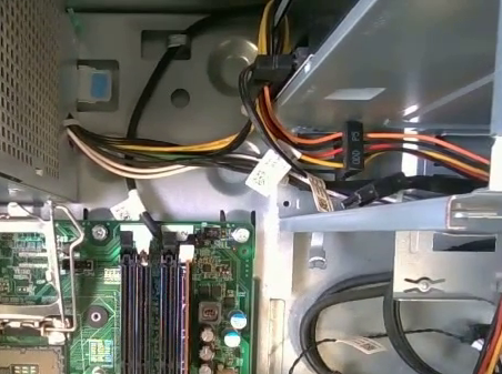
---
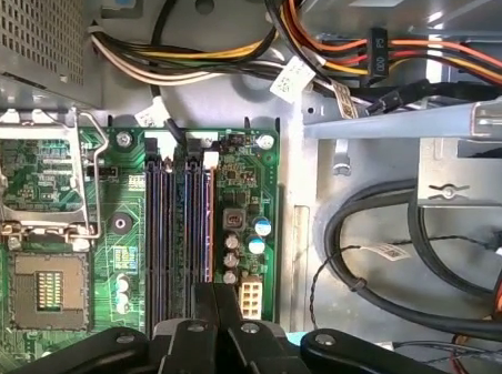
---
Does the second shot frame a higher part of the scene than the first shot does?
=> no
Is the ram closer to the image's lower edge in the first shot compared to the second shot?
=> yes
